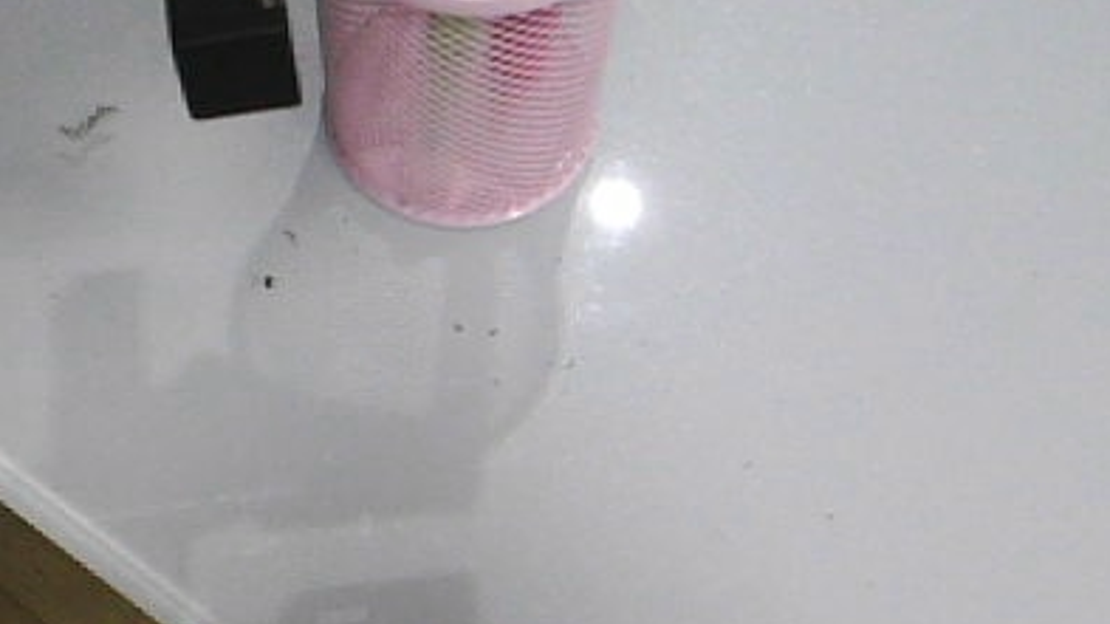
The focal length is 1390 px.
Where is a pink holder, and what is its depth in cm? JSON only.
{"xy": [458, 88], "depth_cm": 34.0}
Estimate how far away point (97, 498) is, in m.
0.371
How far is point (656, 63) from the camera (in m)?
0.421
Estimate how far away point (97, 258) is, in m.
0.395
